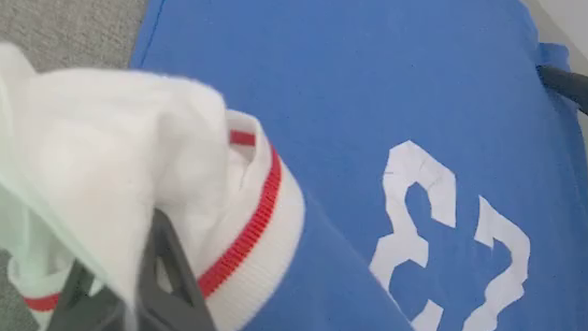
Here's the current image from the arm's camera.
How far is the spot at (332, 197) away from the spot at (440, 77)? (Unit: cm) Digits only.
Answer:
11.4
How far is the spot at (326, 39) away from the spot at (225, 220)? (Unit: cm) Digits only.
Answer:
13.1
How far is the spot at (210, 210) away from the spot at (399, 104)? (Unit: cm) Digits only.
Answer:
16.3
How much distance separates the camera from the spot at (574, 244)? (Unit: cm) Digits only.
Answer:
38.2
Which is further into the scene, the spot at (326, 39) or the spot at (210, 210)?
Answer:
spot at (326, 39)
